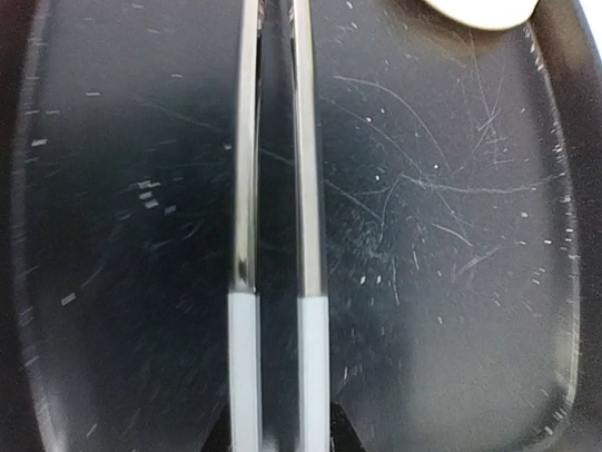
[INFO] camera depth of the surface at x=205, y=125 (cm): 12
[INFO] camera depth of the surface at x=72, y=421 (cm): 11
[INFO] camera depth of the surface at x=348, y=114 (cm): 12
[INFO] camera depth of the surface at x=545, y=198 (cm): 13
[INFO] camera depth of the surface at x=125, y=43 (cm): 12
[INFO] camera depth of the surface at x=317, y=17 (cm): 13
